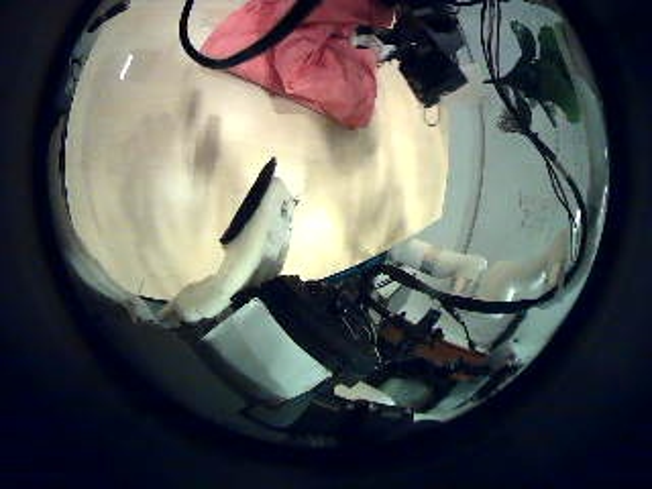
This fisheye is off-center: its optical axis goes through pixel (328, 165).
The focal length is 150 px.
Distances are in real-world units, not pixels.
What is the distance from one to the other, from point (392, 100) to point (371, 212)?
275 millimetres

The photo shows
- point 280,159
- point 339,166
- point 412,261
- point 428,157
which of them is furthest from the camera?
point 428,157

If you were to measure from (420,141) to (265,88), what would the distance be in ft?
1.52

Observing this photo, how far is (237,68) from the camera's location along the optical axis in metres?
0.15

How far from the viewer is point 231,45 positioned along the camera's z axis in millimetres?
142

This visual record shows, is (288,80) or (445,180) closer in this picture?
(288,80)

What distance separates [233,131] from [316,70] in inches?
5.01

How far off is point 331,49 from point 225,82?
14.9 centimetres

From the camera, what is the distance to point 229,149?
0.17m

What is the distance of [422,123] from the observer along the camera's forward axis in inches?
17.81

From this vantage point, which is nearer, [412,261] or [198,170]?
[198,170]

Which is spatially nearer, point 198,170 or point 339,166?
point 198,170

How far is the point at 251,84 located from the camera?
178 mm

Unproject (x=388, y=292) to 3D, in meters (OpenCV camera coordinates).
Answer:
(0.446, 0.948, 0.886)

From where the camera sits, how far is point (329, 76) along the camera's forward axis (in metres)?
0.17

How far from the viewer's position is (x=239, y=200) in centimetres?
18.2

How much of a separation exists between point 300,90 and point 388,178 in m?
0.28

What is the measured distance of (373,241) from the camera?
34.8 centimetres

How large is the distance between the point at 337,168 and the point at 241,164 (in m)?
0.15

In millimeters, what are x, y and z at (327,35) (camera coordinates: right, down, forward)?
(-2, -191, 184)

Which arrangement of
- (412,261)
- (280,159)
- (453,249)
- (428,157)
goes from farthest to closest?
(453,249), (428,157), (412,261), (280,159)

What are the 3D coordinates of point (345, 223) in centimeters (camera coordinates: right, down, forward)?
(3.3, 11.4, 29.0)

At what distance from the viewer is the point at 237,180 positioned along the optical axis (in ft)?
0.59
